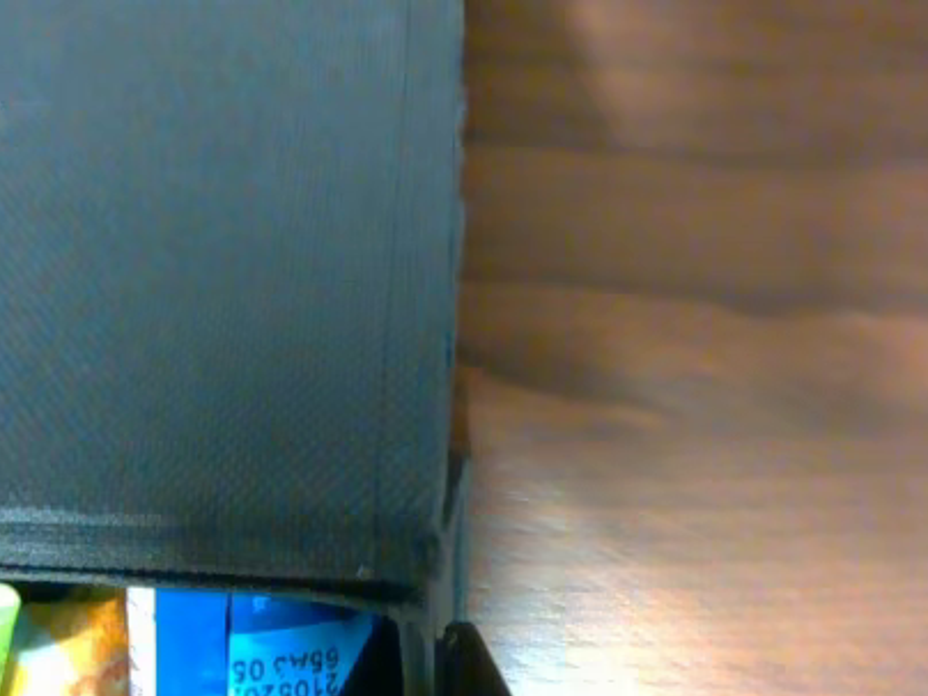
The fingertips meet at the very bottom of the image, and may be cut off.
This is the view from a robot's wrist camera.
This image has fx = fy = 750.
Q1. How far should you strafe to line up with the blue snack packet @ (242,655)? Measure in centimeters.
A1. Left 2.1 cm

